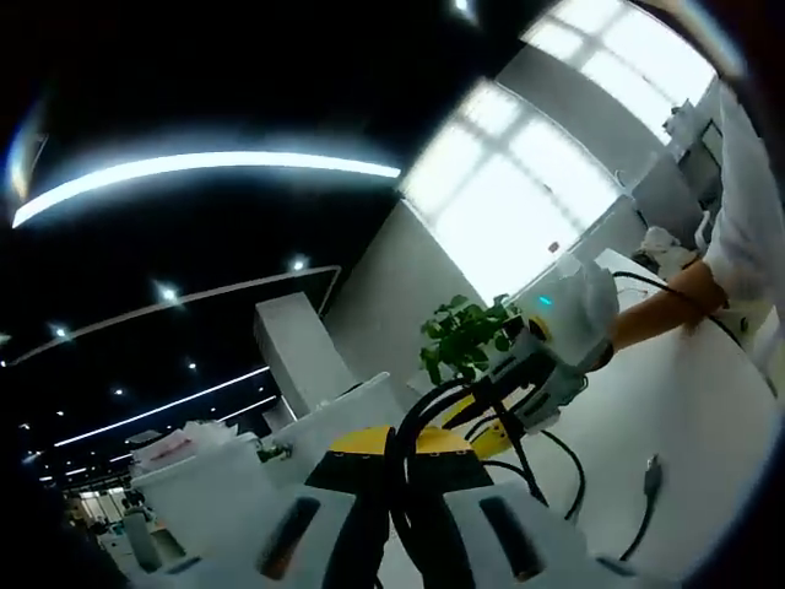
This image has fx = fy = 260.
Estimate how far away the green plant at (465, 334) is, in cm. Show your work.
True span ~ 37.6 cm
Endpoints: (425, 368), (502, 304)
Apparent span = sqrt((502 - 425)**2 + (368 - 304)**2) = 100 px
Distance = focal length * true span / apparent span = 260 * 37.6 / 100 = 97.8 cm
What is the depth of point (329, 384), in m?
2.846
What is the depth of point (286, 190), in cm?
227.6
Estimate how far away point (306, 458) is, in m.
0.572
